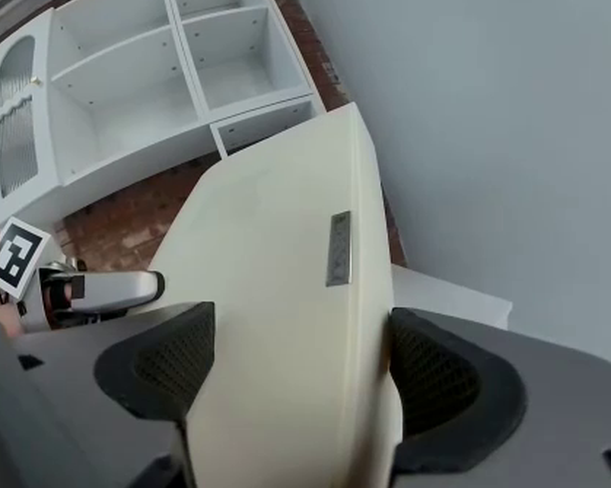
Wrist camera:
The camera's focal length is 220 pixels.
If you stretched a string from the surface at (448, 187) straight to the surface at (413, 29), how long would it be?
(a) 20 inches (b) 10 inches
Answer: a
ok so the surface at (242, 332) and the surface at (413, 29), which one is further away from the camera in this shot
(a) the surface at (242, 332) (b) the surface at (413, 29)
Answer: b
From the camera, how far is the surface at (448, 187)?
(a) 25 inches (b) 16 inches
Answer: a
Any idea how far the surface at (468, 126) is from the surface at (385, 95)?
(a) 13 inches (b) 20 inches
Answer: a
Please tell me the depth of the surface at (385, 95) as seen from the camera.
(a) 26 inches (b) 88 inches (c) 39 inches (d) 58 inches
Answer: a
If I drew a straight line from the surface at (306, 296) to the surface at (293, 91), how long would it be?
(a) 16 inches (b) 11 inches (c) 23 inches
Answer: c
